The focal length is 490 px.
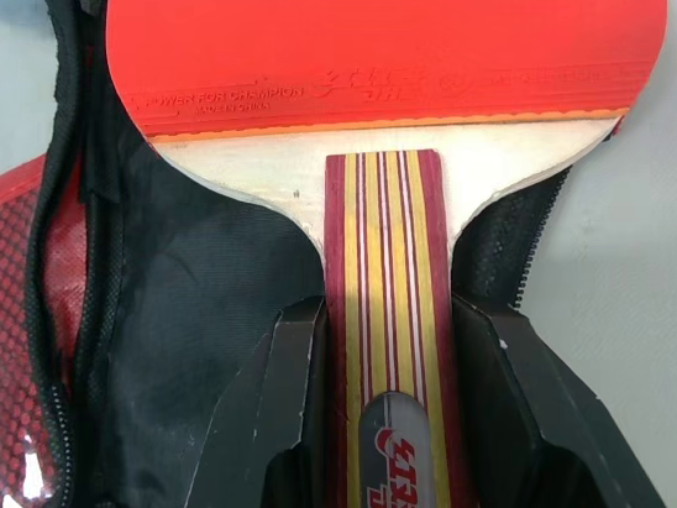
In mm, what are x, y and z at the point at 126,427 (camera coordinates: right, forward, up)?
(-54, 123, -44)

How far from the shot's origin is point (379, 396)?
0.267ft

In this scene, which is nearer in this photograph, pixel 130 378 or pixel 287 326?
pixel 287 326

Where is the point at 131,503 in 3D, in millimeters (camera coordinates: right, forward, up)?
(-52, 121, -63)

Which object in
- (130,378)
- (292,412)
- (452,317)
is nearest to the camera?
(292,412)

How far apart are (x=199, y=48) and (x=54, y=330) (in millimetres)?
86

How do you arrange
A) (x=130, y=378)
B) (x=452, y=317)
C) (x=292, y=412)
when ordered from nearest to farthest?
(x=292, y=412), (x=452, y=317), (x=130, y=378)

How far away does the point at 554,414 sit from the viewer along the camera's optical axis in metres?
0.062

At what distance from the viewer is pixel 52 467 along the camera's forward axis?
12.3 centimetres

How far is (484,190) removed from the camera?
0.100m

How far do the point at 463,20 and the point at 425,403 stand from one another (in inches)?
3.32

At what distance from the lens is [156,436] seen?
119 mm

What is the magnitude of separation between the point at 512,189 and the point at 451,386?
1.71 inches

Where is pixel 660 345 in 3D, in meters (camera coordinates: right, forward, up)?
(0.066, 0.101, -0.019)

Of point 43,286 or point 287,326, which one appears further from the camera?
point 43,286

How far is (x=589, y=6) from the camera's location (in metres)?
0.108

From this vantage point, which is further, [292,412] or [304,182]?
[304,182]

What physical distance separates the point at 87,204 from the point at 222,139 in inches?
2.17

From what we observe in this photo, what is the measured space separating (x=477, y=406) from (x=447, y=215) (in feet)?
0.126

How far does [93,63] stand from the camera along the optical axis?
15.0 cm

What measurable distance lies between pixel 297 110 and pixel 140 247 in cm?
6.0

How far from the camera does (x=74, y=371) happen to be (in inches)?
5.10

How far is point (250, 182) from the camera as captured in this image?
10.9cm
